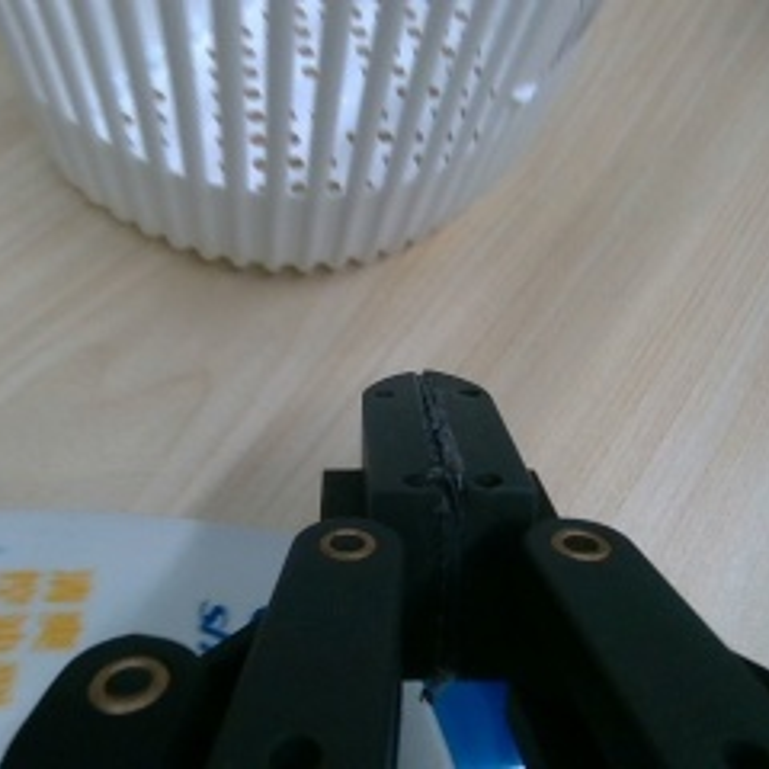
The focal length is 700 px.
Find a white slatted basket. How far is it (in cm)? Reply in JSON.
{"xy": [286, 129], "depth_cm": 12.0}
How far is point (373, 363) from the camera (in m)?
0.158
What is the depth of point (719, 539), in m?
0.150
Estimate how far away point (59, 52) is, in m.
0.120
